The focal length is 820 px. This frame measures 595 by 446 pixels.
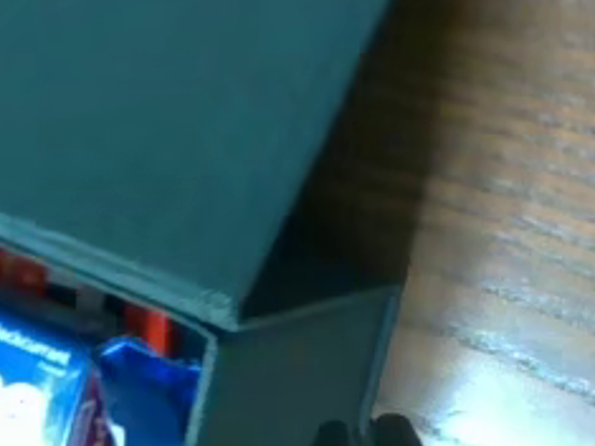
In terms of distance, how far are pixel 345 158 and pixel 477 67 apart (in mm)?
41

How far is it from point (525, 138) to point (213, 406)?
0.098 meters

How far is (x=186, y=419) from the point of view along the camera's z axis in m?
0.161

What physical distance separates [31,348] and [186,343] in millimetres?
34

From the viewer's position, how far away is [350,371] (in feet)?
0.646

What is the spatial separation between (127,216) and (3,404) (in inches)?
2.35

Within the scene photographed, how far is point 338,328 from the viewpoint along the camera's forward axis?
0.183 metres

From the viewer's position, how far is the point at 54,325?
7.16 inches

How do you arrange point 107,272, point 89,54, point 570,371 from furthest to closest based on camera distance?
point 570,371 → point 89,54 → point 107,272

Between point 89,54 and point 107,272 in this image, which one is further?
point 89,54

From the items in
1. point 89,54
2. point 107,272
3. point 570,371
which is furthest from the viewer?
point 570,371

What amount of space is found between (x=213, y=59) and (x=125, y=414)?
71 millimetres

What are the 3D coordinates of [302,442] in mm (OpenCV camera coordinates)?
(2, 48, 185)

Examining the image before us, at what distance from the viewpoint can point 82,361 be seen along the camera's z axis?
0.175m

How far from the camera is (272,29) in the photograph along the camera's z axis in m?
0.156

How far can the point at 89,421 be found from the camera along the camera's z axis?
18.0 centimetres

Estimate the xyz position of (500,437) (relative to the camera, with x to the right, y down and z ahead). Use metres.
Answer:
(0.049, 0.051, 0.198)

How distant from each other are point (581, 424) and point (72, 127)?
0.130m

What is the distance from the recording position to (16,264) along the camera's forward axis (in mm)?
196

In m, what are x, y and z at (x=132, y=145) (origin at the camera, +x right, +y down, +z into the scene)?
(-0.030, -0.015, 0.155)

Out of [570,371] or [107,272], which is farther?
[570,371]

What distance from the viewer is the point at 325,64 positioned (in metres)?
0.148
